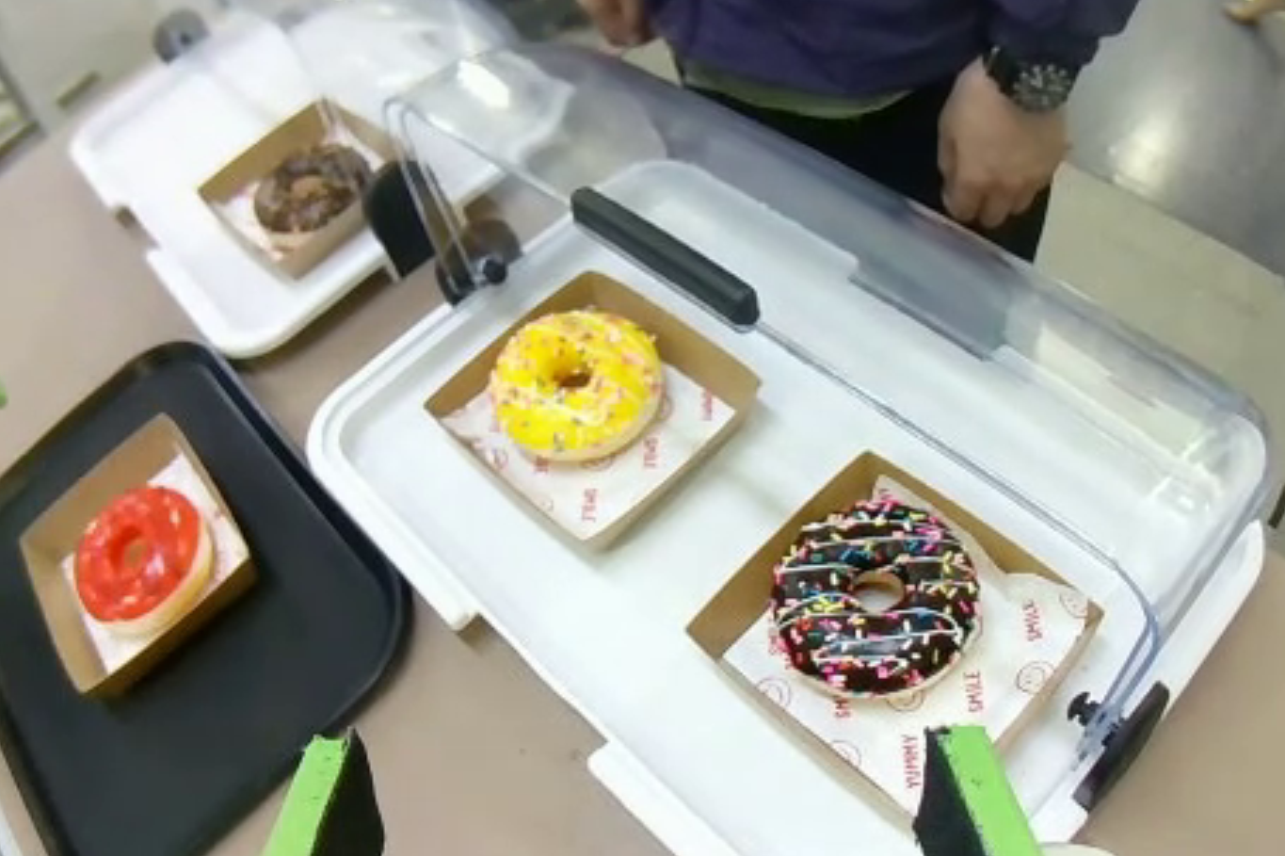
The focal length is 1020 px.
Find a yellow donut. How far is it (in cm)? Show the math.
Location: (577, 379)
Edges: (489, 385), (662, 385)
Size in pixels = 662 - 489 = 173 px
Actual size ~ 9.6 cm
Distance from the camera = focal length * actual size / size in pixels = 1020 * 9.6 / 173 = 56.6 cm
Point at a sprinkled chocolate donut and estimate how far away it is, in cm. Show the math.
Location: (885, 549)
Edges: (780, 635), (973, 562)
Size in pixels = sqrt((973 - 780)**2 + (635 - 562)**2) = 206 px
Actual size ~ 9.2 cm
Distance from the camera = focal length * actual size / size in pixels = 1020 * 9.2 / 206 = 45.6 cm
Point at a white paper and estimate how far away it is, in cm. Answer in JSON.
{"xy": [1035, 620], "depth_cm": 44.2}
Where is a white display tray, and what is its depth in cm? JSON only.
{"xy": [789, 840], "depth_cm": 41.7}
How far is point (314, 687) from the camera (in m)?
0.504
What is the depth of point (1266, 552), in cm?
45.3
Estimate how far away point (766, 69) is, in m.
0.690
